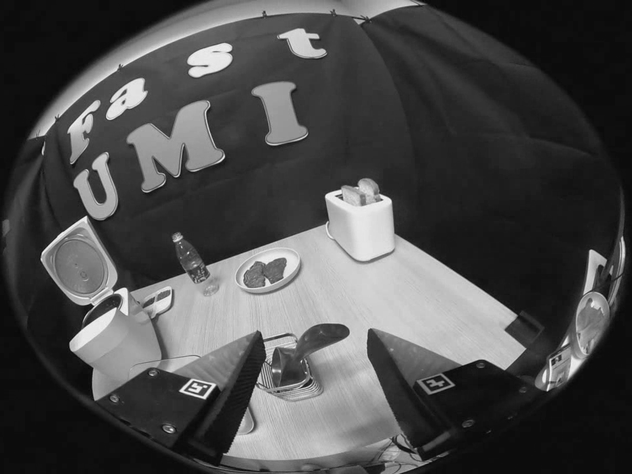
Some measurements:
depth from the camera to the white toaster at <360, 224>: 18.2 in.
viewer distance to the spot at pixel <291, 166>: 29.6 in.
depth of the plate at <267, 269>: 22.9 in.
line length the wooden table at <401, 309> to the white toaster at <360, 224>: 8.9 in.
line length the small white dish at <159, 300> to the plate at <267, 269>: 16.6 in.
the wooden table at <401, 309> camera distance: 13.5 in.
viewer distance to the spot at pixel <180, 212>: 27.2 in.
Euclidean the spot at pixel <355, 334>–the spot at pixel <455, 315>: 7.3 in.
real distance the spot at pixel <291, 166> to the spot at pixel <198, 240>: 19.6 in.
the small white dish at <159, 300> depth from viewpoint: 21.3 in.
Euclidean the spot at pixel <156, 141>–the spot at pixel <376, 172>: 36.1 in.
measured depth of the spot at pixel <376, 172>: 33.1 in.
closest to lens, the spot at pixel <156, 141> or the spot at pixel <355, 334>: The spot at pixel <355, 334>.
